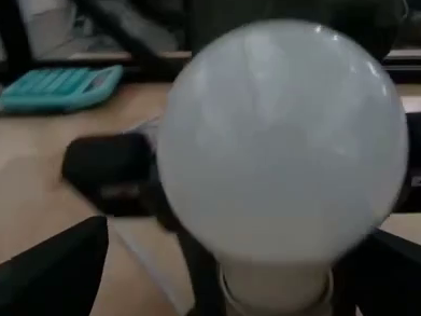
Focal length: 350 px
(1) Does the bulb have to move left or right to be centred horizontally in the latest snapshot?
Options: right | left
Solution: left
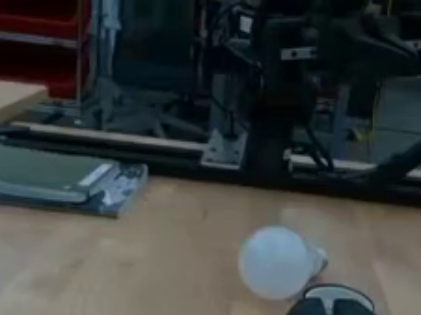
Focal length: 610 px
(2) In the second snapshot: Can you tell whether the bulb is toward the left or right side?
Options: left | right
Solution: right
